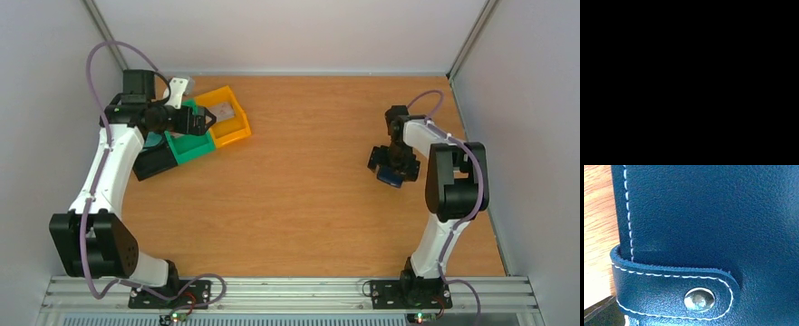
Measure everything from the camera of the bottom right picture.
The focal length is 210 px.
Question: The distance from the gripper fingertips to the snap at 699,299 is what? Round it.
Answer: 3 centimeters

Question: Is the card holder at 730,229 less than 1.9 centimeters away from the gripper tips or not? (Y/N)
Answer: N

